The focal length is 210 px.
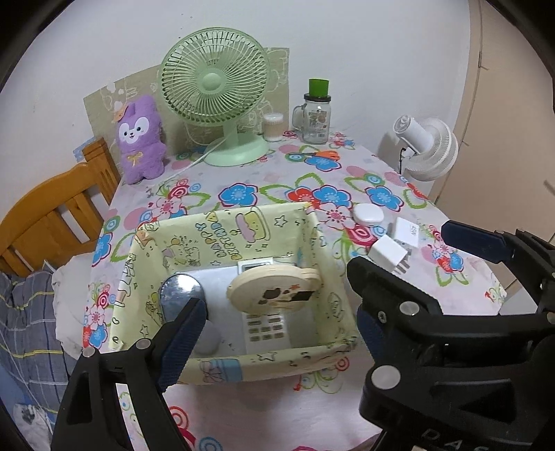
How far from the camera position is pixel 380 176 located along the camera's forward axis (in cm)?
44.4

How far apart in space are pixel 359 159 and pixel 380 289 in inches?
19.74

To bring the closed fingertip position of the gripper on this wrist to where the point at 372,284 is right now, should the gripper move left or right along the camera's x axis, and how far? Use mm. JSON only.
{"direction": "right", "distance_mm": 40}

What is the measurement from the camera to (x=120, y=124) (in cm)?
36.4

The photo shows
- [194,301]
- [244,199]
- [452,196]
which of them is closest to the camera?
[194,301]

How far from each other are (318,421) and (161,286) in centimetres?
22.8

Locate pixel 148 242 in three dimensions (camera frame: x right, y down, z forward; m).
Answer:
(-0.147, 0.000, 0.208)

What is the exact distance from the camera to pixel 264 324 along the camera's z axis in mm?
204

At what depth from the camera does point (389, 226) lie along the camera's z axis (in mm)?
335

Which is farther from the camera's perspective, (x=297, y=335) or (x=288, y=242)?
(x=288, y=242)

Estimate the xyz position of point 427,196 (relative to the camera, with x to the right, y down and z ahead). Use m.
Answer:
(1.026, -0.316, 1.194)

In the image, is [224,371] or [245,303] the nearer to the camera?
[224,371]

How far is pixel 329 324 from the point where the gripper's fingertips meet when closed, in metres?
0.07

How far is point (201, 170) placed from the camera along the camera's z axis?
0.47 m

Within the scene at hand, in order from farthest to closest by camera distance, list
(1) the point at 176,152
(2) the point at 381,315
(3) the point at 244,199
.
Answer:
(1) the point at 176,152 → (3) the point at 244,199 → (2) the point at 381,315

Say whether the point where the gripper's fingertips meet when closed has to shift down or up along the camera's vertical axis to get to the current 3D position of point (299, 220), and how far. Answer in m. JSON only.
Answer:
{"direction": "up", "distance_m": 0.059}

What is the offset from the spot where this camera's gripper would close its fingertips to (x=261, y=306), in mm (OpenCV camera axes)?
(-17, 24, 61)

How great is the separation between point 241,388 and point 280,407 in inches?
1.78

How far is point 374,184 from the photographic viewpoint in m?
0.42

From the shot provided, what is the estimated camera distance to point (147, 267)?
20.2 centimetres

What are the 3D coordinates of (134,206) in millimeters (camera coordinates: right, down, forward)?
(-323, -80, 388)

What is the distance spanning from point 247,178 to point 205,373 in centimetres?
38.7

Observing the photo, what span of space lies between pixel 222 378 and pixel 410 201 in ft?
1.48

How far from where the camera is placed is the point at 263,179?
0.43 m

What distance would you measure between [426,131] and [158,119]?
0.91m

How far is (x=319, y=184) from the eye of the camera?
1.355 ft
